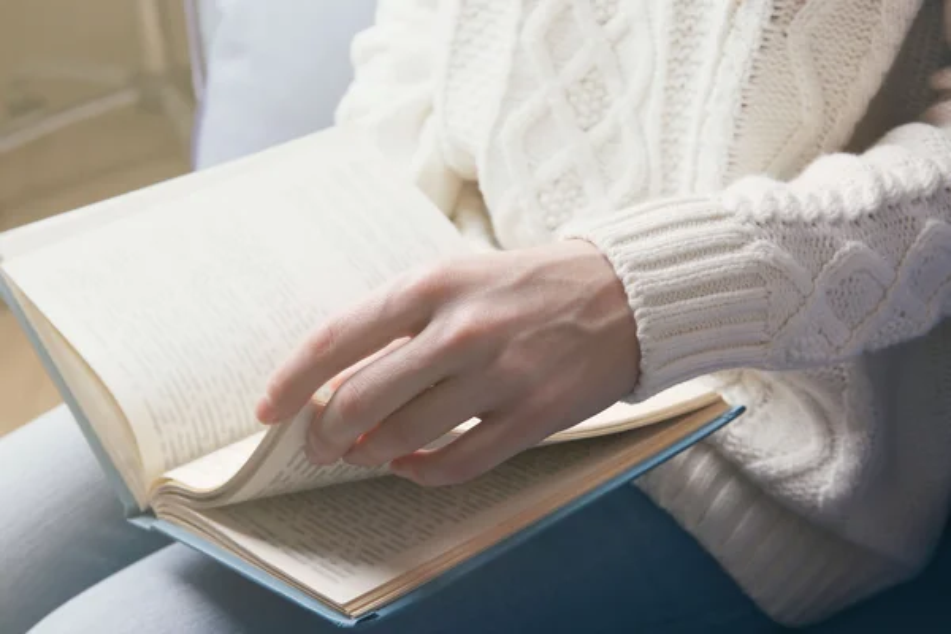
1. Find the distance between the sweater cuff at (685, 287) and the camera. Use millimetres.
I'd say 756 mm.
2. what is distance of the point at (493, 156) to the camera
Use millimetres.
Its depth is about 926 mm.
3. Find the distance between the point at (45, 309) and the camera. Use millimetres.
The point at (45, 309) sits about 789 mm away.
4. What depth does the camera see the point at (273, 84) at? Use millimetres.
Somewhere near 1124 mm.
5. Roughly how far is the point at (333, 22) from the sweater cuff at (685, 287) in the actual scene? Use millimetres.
Estimated: 440 mm.
